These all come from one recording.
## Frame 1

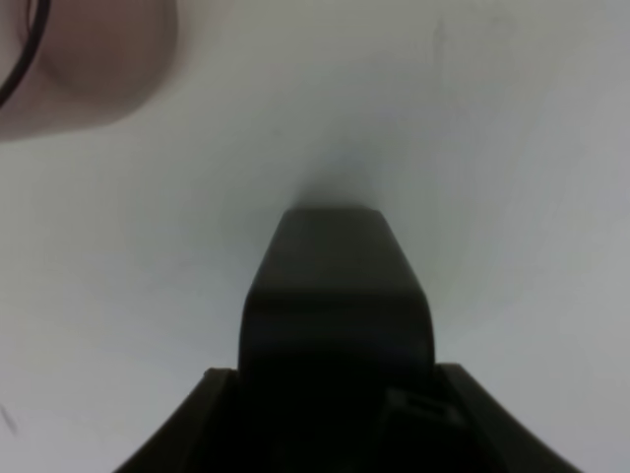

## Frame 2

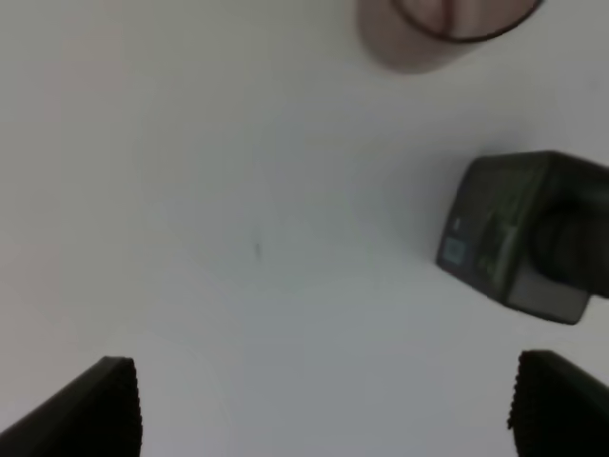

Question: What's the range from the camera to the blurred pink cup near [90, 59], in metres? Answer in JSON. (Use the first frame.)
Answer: {"result_m": 0.190}

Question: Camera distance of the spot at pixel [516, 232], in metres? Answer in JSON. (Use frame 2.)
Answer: {"result_m": 0.224}

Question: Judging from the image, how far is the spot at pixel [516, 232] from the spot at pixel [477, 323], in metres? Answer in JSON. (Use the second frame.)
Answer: {"result_m": 0.117}

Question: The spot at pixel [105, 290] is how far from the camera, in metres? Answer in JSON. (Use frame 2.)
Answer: {"result_m": 0.320}

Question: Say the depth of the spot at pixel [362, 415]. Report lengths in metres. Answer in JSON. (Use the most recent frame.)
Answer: {"result_m": 0.333}

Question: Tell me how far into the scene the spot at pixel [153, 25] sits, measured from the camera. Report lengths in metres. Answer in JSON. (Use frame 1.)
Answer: {"result_m": 0.185}

